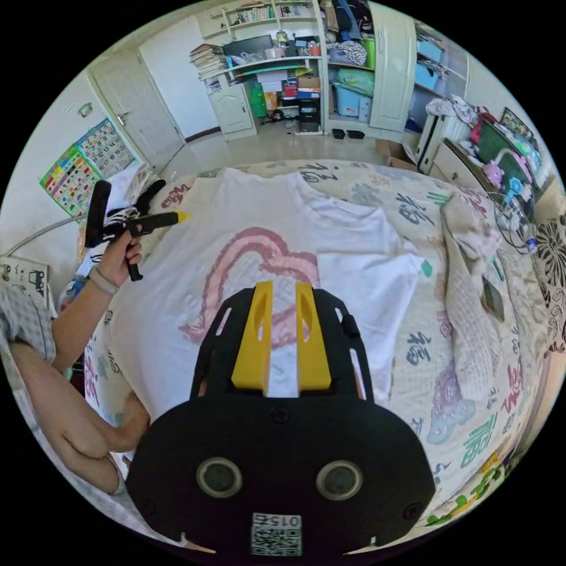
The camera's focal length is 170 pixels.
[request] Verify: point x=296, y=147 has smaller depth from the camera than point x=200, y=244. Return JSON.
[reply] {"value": false}
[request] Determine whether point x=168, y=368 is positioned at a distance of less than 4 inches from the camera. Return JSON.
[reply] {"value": false}
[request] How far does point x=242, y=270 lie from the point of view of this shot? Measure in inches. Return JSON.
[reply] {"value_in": 10.9}
